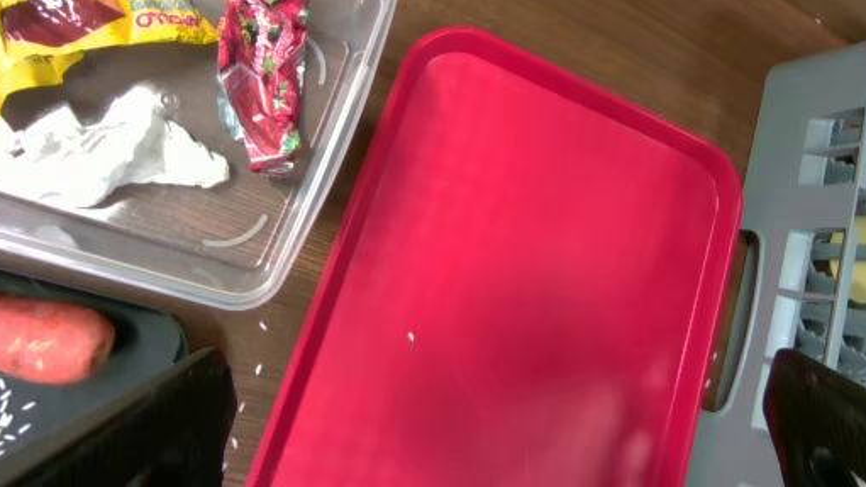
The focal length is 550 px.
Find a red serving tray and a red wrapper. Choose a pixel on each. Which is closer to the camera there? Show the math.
Red serving tray: at (497, 369), depth ≈ 37.8 cm
Red wrapper: at (263, 22), depth ≈ 32.9 cm
Compare the depths: 32.9 < 37.8
Closer: red wrapper
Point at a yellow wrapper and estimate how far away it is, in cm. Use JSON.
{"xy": [72, 2], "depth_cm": 26.8}
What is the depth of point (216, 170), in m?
0.318
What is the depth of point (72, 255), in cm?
22.3
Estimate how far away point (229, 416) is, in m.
0.096
